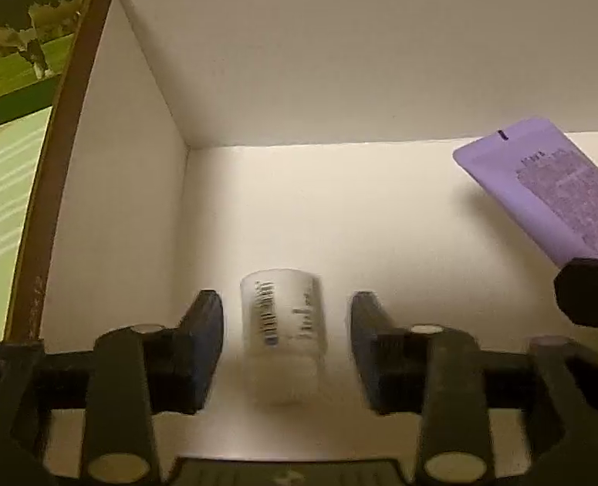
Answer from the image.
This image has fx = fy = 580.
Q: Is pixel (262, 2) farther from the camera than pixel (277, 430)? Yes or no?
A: no
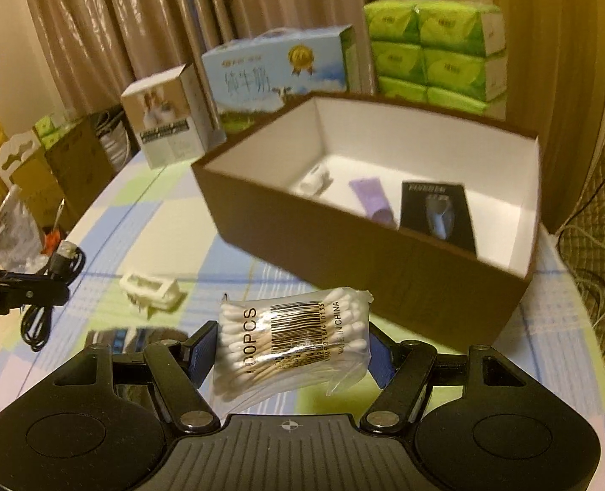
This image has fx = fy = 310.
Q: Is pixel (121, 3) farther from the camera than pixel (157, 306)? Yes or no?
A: yes
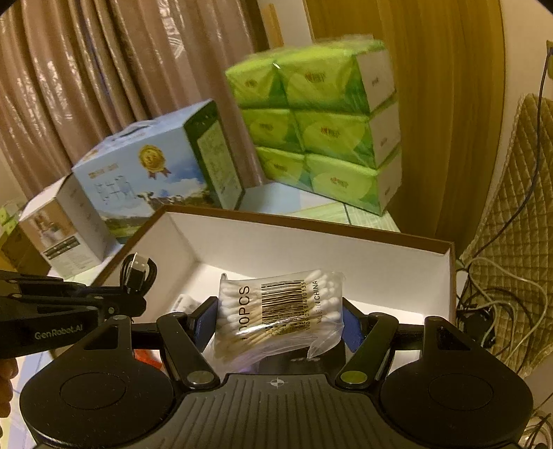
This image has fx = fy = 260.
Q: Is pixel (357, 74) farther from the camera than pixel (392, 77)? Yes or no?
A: no
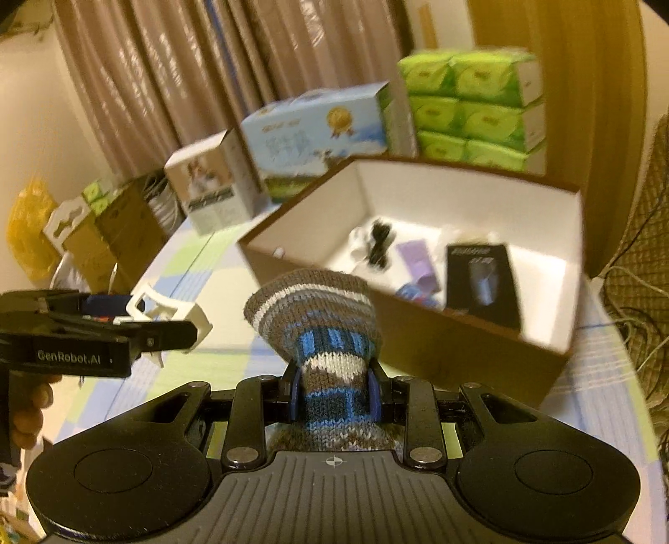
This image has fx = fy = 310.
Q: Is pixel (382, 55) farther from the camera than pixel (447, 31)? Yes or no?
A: yes
